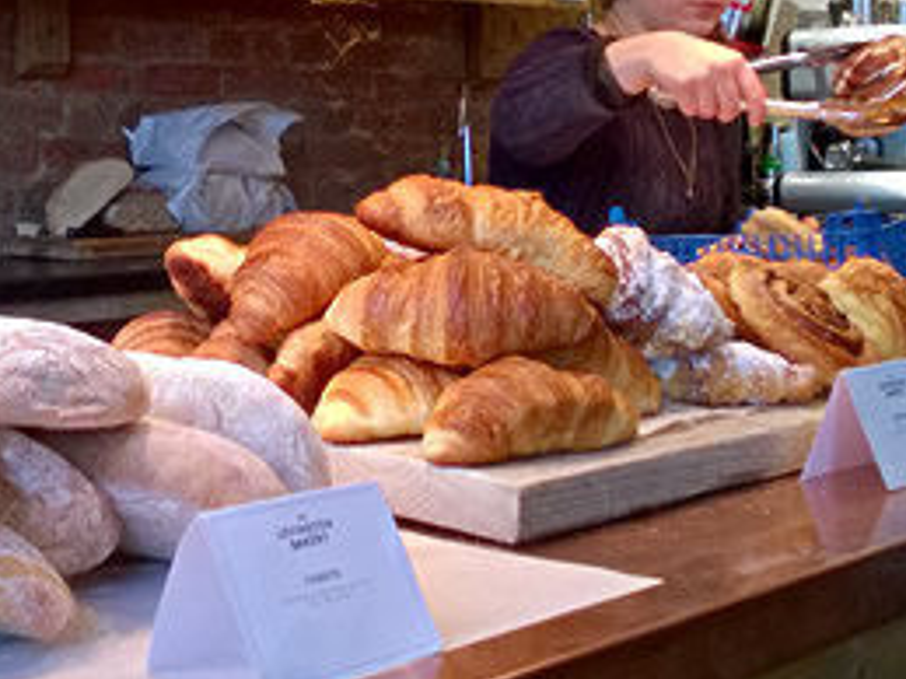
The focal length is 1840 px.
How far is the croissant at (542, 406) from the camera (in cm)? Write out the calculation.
Edges: (420, 443), (636, 412)
Real span ≈ 15.4 cm
Span in pixels = sqrt((636 - 420)^2 + (443 - 412)^2) = 218 px
Distance from the camera = focal length * real span / span in pixels = 1840 * 15.4 / 218 = 130.0 cm
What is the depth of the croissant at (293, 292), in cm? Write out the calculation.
Edges: (225, 330), (354, 216)
Real span ≈ 13.5 cm
Span in pixels = sqrt((354 - 225)^2 + (330 - 216)^2) = 172 px
Distance from the camera = focal length * real span / span in pixels = 1840 * 13.5 / 172 = 144.4 cm
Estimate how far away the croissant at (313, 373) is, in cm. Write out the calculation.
Edges: (334, 332), (284, 393)
Real span ≈ 6.1 cm
Span in pixels = sqrt((334 - 284)^2 + (393 - 332)^2) = 79 px
Distance from the camera = focal length * real span / span in pixels = 1840 * 6.1 / 79 = 142.1 cm
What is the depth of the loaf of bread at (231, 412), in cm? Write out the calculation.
Edges: (131, 356), (328, 460)
Real span ≈ 13.8 cm
Span in pixels = sqrt((328 - 131)^2 + (460 - 356)^2) = 223 px
Distance from the camera = focal length * real span / span in pixels = 1840 * 13.8 / 223 = 113.9 cm
